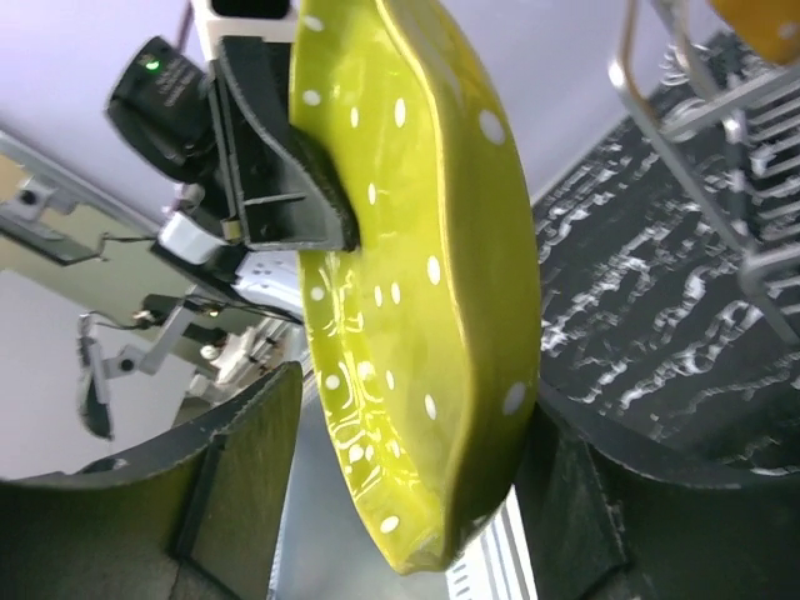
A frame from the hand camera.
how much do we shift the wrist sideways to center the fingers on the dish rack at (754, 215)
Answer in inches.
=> right by 10.1 in
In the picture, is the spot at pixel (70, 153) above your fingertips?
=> yes
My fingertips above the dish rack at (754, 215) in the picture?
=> no
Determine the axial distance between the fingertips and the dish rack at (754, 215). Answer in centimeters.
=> about 19.5 cm
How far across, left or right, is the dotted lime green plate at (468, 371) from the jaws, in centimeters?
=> right by 1.3 cm
